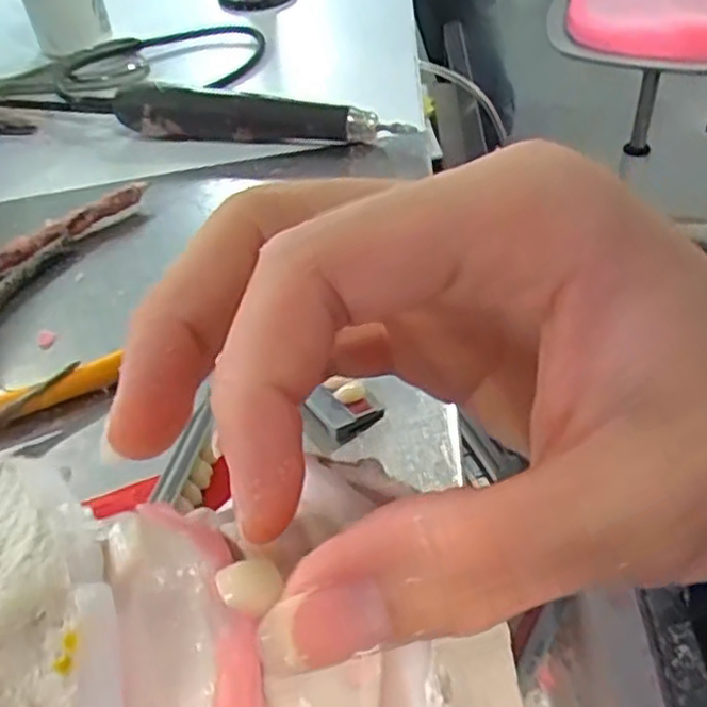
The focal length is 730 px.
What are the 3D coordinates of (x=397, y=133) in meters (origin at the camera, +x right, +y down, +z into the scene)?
(0.023, -0.116, 0.387)

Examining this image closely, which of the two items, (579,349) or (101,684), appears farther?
(579,349)

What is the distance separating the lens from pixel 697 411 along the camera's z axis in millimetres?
115

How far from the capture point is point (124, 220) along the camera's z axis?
0.361 m

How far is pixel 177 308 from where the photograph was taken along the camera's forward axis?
0.405ft

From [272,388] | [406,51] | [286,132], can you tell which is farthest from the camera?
[406,51]

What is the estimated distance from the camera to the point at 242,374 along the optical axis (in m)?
0.107

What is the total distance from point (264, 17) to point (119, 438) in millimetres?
519

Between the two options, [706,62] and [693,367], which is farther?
[706,62]

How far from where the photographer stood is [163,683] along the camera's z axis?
91 mm

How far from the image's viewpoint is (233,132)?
0.400m

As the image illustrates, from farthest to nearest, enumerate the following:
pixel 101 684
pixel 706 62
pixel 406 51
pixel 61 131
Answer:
1. pixel 706 62
2. pixel 406 51
3. pixel 61 131
4. pixel 101 684

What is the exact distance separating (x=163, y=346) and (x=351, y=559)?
0.158 feet

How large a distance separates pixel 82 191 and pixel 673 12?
3.828 feet

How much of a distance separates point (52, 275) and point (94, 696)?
0.280 metres

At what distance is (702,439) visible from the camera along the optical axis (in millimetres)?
114

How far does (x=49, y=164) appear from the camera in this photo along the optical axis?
42.6cm

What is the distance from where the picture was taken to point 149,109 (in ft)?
1.317

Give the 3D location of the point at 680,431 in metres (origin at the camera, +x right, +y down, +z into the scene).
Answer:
(0.051, 0.012, 0.114)

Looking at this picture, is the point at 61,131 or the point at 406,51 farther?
the point at 406,51

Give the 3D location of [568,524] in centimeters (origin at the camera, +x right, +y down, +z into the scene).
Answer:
(3.1, 2.4, 10.4)

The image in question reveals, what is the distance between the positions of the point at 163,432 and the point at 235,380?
24 millimetres

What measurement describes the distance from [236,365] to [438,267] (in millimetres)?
34
